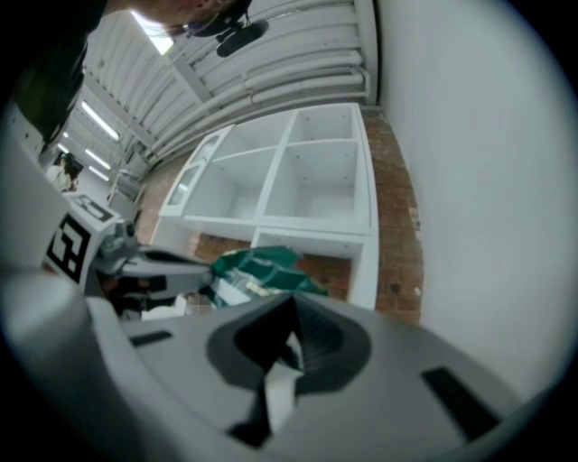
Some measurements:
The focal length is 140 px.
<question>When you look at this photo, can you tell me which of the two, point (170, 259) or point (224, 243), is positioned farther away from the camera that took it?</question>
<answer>point (224, 243)</answer>
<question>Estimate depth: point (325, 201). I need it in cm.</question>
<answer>approximately 59.6 cm</answer>
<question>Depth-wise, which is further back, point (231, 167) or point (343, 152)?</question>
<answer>point (231, 167)</answer>
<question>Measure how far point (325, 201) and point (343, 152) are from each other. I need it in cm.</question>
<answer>approximately 22.9 cm</answer>
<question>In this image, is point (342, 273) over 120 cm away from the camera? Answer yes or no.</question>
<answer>no</answer>
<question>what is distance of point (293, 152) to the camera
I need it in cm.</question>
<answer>approximately 47.7 cm</answer>
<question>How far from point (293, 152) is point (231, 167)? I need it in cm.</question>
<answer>approximately 33.8 cm</answer>
